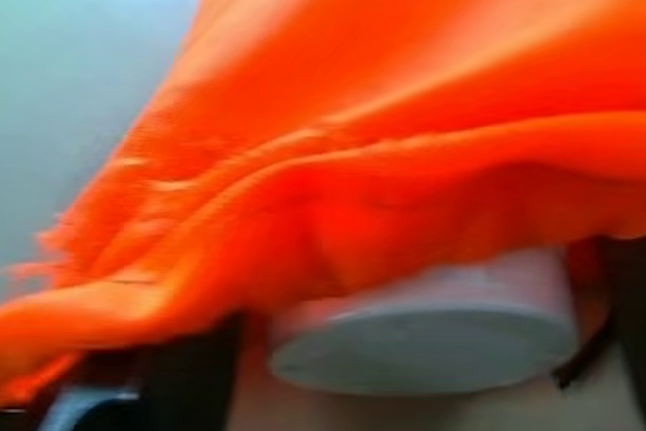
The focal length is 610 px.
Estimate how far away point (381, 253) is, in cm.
7.3
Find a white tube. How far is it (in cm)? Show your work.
Pixel: (419, 326)
Edges: (268, 367), (574, 307)
Apparent size = √((574 - 268)² + (367 - 307)²) = 312 px
Physical size ≈ 4.2 cm
Distance from the camera = focal length × physical size / apparent size = 610 × 4.2 / 312 = 8.2 cm
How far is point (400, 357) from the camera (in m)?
0.087
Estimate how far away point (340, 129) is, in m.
0.065
